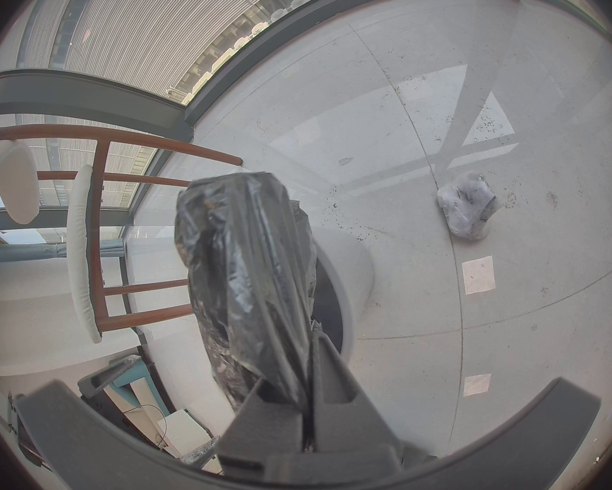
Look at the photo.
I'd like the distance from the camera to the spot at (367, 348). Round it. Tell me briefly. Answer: It's roughly 0.37 m from the lens.
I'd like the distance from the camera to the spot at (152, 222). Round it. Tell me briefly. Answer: It's roughly 1.03 m from the lens.
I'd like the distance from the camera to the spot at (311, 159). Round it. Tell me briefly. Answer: It's roughly 0.41 m from the lens.
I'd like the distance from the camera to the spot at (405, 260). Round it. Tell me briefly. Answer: It's roughly 0.33 m from the lens.
